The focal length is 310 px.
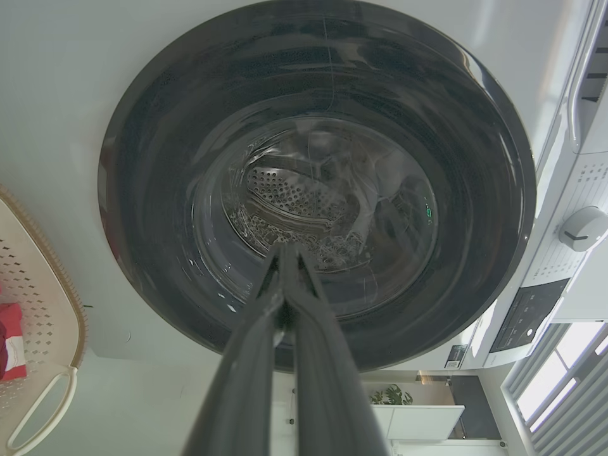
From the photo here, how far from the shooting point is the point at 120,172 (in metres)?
0.332

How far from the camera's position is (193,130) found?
0.328 m

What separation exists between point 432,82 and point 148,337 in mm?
569

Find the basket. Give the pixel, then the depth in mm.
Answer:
(35, 278), 367 mm

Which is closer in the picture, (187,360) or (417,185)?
(417,185)

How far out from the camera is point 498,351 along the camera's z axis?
554 mm

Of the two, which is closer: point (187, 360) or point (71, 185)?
point (71, 185)

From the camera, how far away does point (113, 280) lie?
0.454 metres

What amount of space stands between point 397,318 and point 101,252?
1.452 ft

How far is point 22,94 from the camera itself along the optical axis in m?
0.319

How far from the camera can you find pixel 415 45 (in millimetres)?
269

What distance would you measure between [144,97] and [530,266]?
52.6 cm

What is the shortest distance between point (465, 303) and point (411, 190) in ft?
0.541

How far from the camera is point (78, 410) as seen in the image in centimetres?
60.6

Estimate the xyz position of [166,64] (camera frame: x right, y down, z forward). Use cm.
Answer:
(-12.8, -15.4, 28.4)

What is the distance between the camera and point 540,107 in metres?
0.320

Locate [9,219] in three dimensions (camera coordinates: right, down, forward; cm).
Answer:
(-33.9, -1.1, 32.3)
